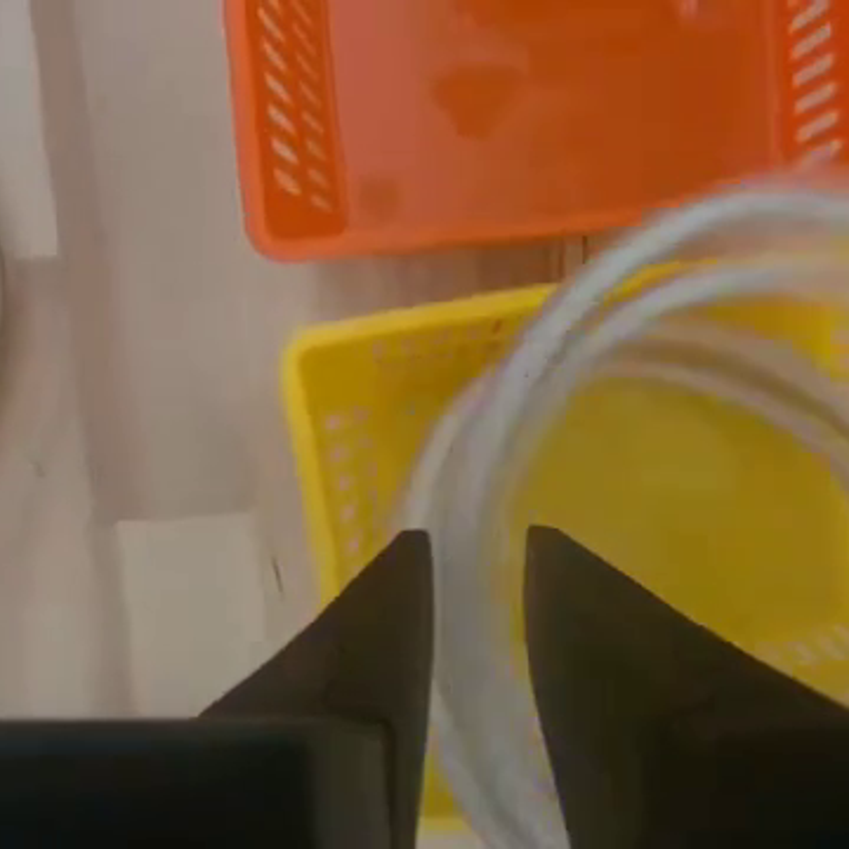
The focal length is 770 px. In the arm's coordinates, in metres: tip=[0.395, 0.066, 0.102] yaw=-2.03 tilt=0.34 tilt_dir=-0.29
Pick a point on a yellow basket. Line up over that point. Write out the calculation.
Yellow basket: pixel (369, 449)
Spot straight below the gripper: (481, 553)
Offset right in the image ≈ -0.026 m
Offset up in the image ≈ 0.012 m
Image right, in the arm's axes = (cos(yaw), sin(yaw)) = (cos(-2.03), sin(-2.03)) = (-0.443, -0.896)
Image up, in the arm's axes = (-sin(yaw), cos(yaw)) = (0.896, -0.443)
Move = offset right × image right + offset up × image up = -0.026 × (-0.443, -0.896) + 0.012 × (0.896, -0.443) = (0.022, 0.018) m
Goal = tip + move = (0.395, 0.066) + (0.022, 0.018) = (0.417, 0.084) m
Length of the move = √(0.022² + 0.018²) = 0.028 m
Lined up to begin with (within 0.02 m)? 0.028 ≥ 0.02, so no
